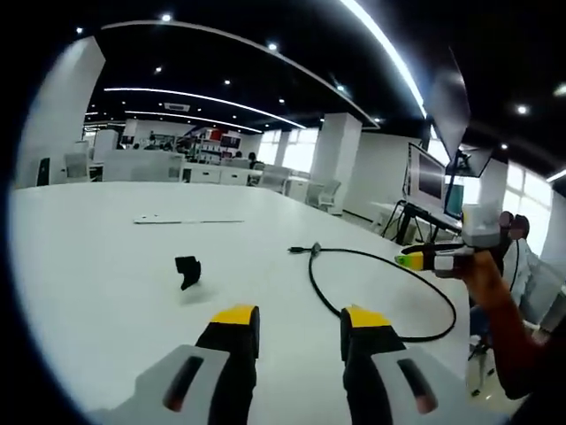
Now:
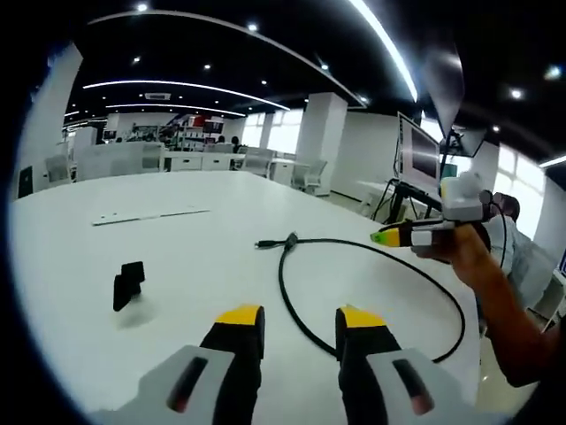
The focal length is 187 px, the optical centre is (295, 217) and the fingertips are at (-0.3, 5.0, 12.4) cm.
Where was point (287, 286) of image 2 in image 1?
[320, 287]
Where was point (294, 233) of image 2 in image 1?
[317, 242]
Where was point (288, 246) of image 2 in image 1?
[314, 253]
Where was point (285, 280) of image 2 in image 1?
[316, 281]
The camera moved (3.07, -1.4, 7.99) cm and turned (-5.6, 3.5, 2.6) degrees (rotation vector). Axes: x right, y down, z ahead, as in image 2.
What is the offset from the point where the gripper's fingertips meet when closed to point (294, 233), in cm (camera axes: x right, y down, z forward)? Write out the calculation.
Same point in image 1: (317, 242)
Lens distortion: too large to triangulate
Estimated depth ~ 33.3 cm
Right of the camera = (x - centre x) * depth / focal length = (294 - 295) * 33.3 / 187 = -0.2 cm
Down from the camera = (y - centre y) * depth / focal length = (233 - 217) * 33.3 / 187 = 2.8 cm
Offset = (right, down, depth) - fingertips = (-0.2, 2.8, 33.3) - (-0.3, 5.0, 12.4) = (0.1, -2.2, 20.9) cm
Between the fingers? no
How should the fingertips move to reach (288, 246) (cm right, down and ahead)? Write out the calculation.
Same point in image 1: (314, 253)
Lens distortion: small
Without the rotation = (314, 253) rotated by (5.6, -3.5, -2.6) degrees = (304, 234)
Shift in x = 304 - 288 = 16 px
Pixels from centre = 304 - 295 = 9 px
Depth = (focal length * move right - pixels from centre * move ahead) / shift = (187 * 3.07 - 9 * 7.99) / 16 = (574.09 - 71.91) / 16 = 502.18 / 16 = 31.4 cm
Right of the camera = (x - centre x) * depth / focal length = (288 - 295) * 31.4 / 187 = -1.2 cm
Down from the camera = (y - centre y) * depth / focal length = (246 - 217) * 31.4 / 187 = 4.9 cm
Offset = (right, down, depth) - fingertips = (-1.2, 4.9, 31.4) - (-0.3, 5.0, 12.4) = (-0.9, -0.1, 19.0) cm
Between the fingers? no
